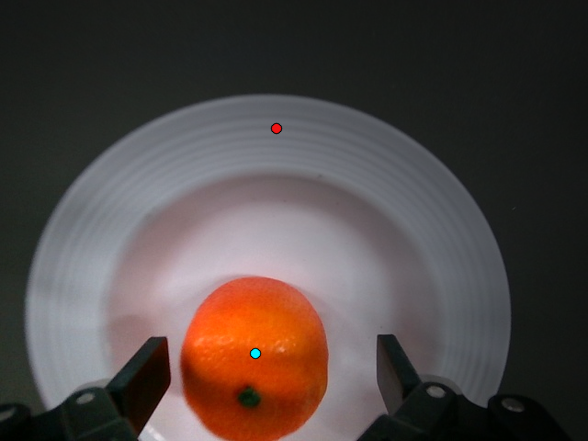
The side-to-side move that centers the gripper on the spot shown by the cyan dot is 5 millimetres to the left.
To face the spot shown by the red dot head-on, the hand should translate 1 millimetre to the right and 104 millimetres up.
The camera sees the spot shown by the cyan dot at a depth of 136 millimetres.
